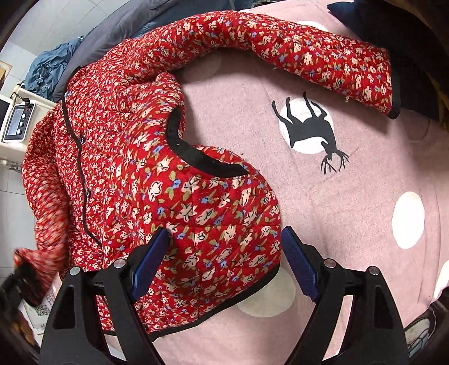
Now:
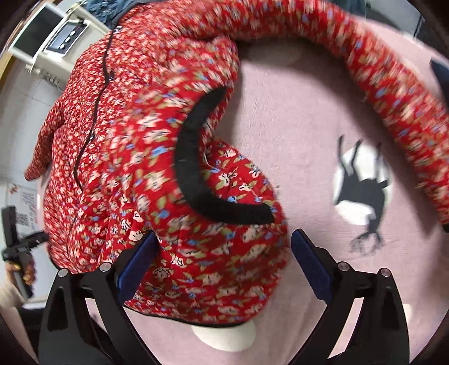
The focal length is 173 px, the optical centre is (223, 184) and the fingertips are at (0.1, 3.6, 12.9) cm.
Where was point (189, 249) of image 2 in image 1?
[204, 212]
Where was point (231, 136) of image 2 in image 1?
[196, 139]
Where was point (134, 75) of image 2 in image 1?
[104, 129]
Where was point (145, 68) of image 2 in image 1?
[111, 121]
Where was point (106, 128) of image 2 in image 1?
[97, 180]
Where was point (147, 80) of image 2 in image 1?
[117, 129]
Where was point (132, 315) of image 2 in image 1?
[184, 330]
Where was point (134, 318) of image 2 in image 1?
[188, 334]
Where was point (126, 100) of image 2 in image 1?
[105, 152]
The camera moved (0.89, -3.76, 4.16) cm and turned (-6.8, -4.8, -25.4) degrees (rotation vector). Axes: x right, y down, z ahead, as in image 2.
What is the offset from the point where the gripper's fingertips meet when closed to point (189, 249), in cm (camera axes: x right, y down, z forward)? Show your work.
Match in image 1: (204, 212)
Lens distortion: small
Without the rotation = (204, 212) rotated by (6.8, 4.8, 25.4) degrees = (213, 184)
Disparity in y = 184 - 249 = -65 px
Pixels from centre = 184 - 184 = 0 px
Depth = (focal length * move down - pixels from centre * move ahead) / disparity = (173 * (-3.76) - 0 * 4.16) / (-65) = (-650.48 - 0) / (-65) = -650.48 / (-65) = 10.0 cm
Right of the camera ≈ -2.1 cm
Down from the camera ≈ 4.0 cm
Offset = (right, down, depth) - fingertips = (-2.1, 4.0, 10.0) - (0.1, 3.6, 12.9) = (-2.2, 0.4, -2.9) cm
Between the fingers? maybe
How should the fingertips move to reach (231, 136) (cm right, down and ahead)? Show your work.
Match in image 1: (196, 139)
Lens distortion: small
Without the rotation = (196, 139) rotated by (6.8, 4.8, 25.4) degrees = (237, 113)
Disparity in y = 113 - 136 = -23 px
Pixels from centre = 113 - 184 = -71 px
Depth = (focal length * move down - pixels from centre * move ahead) / disparity = (173 * (-3.76) - (-71) * 4.16) / (-23) = (-650.48 - (-295.36)) / (-23) = -355.12 / (-23) = 15.4 cm
Right of the camera ≈ 0.7 cm
Down from the camera ≈ -4.5 cm
Offset = (right, down, depth) - fingertips = (0.7, -4.5, 15.4) - (0.1, 3.6, 12.9) = (0.6, -8.1, 2.5) cm
Between the fingers? no
